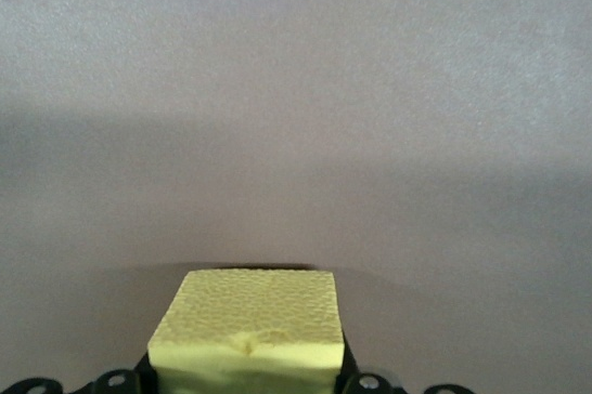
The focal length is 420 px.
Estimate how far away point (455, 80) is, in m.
0.164
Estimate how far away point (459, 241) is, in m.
0.179
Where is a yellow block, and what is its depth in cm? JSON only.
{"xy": [245, 347], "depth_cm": 11.9}
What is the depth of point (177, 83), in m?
0.166
